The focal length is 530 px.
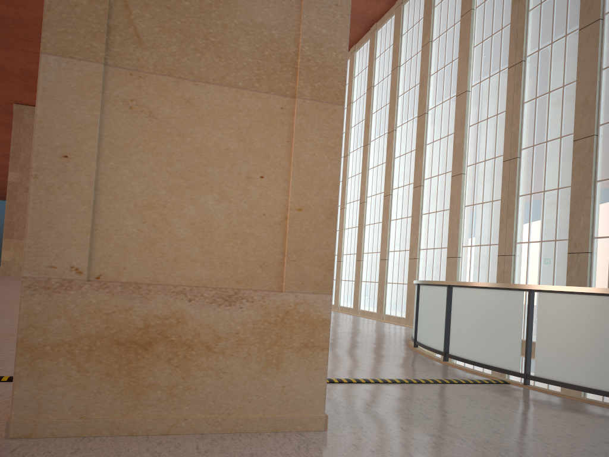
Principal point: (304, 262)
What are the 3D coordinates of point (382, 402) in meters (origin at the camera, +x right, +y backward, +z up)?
(1.06, -7.16, -1.90)

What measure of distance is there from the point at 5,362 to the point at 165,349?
14.9 ft

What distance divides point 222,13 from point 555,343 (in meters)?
7.15

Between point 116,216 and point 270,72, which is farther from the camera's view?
point 270,72

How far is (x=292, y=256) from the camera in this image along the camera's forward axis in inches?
219

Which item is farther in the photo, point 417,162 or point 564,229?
point 417,162

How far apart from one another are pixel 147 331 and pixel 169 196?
1.34 metres

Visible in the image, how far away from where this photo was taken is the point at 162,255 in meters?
5.19

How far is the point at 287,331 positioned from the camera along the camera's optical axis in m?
5.54

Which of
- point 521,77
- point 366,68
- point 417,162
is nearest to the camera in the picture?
point 521,77

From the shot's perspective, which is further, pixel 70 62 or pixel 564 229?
pixel 564 229

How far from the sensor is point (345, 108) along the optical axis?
36.1 meters

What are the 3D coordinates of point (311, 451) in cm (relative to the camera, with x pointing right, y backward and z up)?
(7, -492, -176)

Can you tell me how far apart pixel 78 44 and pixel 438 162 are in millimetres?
21072

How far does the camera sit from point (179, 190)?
525 cm

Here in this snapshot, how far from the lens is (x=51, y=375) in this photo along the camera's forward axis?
4.85m

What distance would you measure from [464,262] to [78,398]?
61.9 ft

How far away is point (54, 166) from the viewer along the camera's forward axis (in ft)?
16.0

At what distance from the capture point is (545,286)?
890 cm

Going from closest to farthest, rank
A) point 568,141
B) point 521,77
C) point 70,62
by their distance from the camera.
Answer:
point 70,62 → point 568,141 → point 521,77

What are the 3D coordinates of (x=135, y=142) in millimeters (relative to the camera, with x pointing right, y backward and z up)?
(-1642, -5125, 1173)

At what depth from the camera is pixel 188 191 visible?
5.27 m

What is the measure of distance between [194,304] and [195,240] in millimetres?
643
